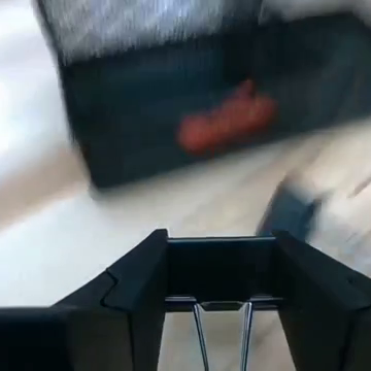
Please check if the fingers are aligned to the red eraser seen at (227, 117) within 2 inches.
Yes.

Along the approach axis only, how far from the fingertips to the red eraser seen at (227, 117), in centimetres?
Still 8.9 centimetres.

